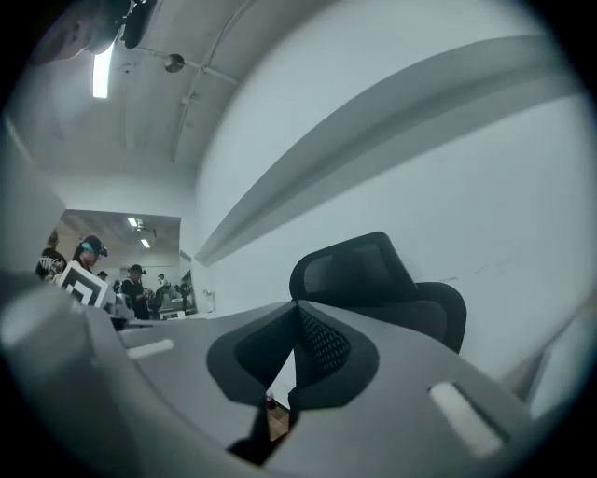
> What's the camera's distance to pixel 314,108? I need it in millimeters. A rough figure will do.
Looks like 354 millimeters.
> Can you measure pixel 238,203 to pixel 300,265? I need it in millimeters. A rough figure will do.
472 millimeters
> I want to know how far pixel 224,113 is from the camera. I need it in millimeters. A rough figure will do.
Approximately 1259 millimeters.
> Is pixel 353,151 further back in the scene than pixel 256,142? Answer yes or no.
no
> Tell me the distance from the camera to pixel 238,203. I need it in millimeters. A rough figure will do.
I'd say 684 millimeters.
> Please compute the straight-line distance between pixel 314,108 and pixel 224,113. I need it in millimeters. A rough figure will do.
It comes to 1697 millimeters.
> How much distance separates the camera from pixel 300,265? I need it in millimeters. A rough figure will do.
Its depth is about 463 millimeters.
> Range to pixel 270,279? I need it in millimeters. A rough figure will do.
Maybe 743 millimeters.
